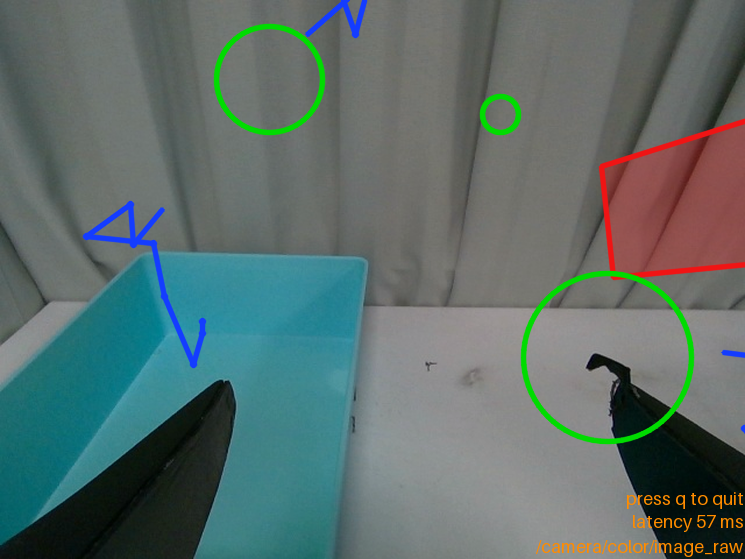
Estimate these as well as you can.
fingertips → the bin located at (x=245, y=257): 40.7 cm
